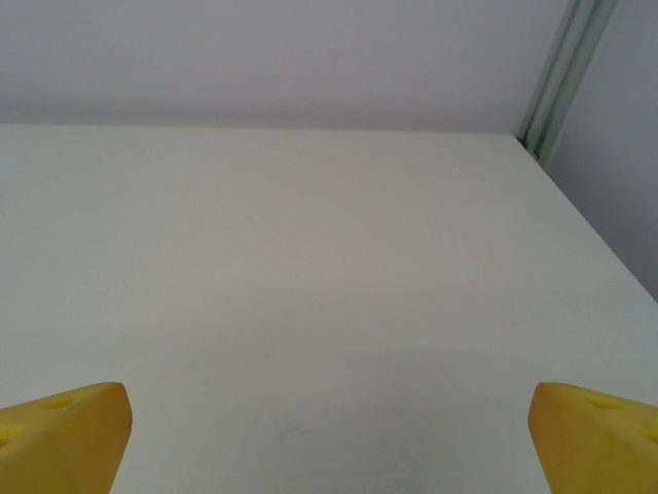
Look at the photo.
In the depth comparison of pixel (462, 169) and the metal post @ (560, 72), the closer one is pixel (462, 169).
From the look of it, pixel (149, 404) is 22.5 cm from the camera.
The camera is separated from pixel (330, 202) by 37.8 cm.
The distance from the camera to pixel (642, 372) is 25.7 cm.
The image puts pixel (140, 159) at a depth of 41.8 cm.
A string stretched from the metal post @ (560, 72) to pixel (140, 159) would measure 51.8 cm.
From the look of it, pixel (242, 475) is 20.0 cm from the camera.
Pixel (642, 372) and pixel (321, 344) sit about 20.8 cm from each other.
